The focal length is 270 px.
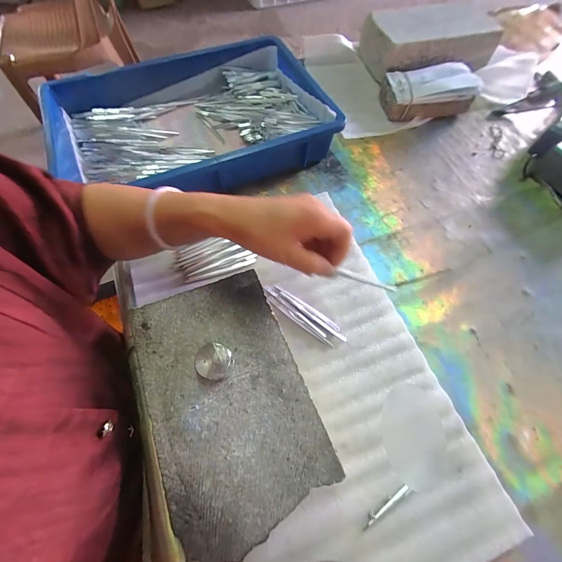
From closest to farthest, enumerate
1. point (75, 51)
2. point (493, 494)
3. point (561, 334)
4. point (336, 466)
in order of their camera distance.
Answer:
point (336, 466)
point (493, 494)
point (561, 334)
point (75, 51)

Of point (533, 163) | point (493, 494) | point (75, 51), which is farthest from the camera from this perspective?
point (75, 51)

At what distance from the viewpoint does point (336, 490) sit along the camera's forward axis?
280 millimetres

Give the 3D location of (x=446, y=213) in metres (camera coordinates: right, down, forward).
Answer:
(0.265, -0.108, 0.439)

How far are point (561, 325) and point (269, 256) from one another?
0.41 metres

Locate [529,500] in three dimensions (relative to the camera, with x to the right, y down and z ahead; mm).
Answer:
(254, 224, 279)

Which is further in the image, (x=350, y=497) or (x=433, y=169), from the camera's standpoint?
(x=433, y=169)

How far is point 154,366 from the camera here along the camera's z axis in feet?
0.93

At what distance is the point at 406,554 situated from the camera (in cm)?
26.0

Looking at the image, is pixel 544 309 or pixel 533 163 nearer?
pixel 544 309

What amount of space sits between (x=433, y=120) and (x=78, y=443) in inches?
27.72

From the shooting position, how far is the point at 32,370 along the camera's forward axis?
0.20 m

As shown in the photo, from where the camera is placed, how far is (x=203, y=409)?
26.5cm

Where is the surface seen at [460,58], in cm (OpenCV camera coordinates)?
(37.0, -45.9, 56.4)

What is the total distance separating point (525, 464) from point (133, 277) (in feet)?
1.72

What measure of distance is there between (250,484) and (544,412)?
34.1cm

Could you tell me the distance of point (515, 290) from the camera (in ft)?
1.26

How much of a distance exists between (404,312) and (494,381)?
128 mm

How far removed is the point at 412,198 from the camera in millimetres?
448

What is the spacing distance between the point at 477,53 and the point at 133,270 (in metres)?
0.78

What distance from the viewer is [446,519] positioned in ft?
0.89

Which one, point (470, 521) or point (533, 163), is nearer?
point (470, 521)

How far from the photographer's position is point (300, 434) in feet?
0.84
